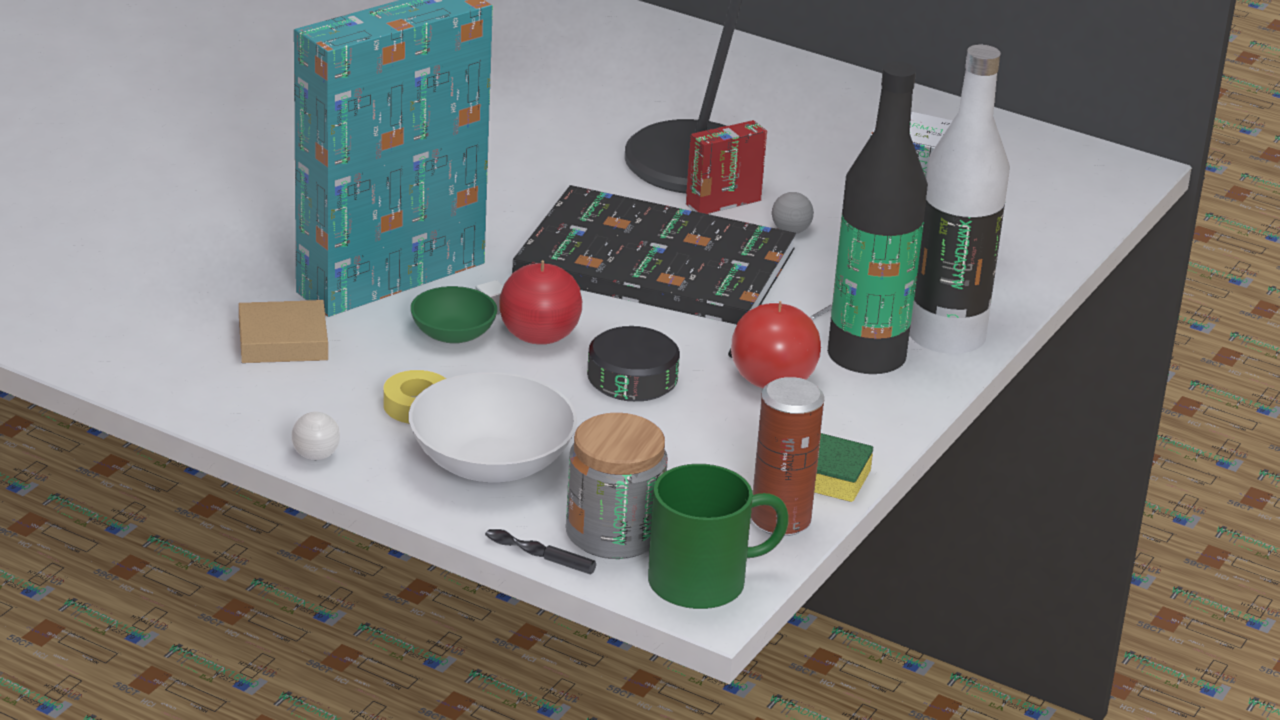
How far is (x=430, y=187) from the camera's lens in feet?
9.07

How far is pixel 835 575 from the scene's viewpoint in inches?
143.14

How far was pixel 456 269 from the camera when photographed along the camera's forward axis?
2838 mm

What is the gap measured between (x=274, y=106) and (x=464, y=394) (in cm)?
64.5

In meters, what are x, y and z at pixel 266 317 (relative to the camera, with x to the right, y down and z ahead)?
(-0.350, -0.040, 2.711)

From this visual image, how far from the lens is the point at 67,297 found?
2.76 m

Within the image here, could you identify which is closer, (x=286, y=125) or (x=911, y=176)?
(x=911, y=176)

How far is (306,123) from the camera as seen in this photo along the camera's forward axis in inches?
105.44

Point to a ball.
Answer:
(315, 435)

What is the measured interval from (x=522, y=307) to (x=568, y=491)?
29.7cm

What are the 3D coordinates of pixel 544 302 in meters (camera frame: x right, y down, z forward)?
(-0.089, -0.053, 2.692)

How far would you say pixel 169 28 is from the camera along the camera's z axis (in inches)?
128.61

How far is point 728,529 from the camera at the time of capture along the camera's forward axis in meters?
2.36

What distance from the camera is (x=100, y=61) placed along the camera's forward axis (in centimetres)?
318.8

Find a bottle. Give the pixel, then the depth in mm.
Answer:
(962, 218), 2687 mm

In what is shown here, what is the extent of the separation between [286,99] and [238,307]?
17.22 inches

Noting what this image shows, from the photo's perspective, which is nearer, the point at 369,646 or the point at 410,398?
the point at 410,398

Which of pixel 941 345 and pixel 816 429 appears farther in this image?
pixel 941 345

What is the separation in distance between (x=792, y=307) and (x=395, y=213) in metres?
0.39
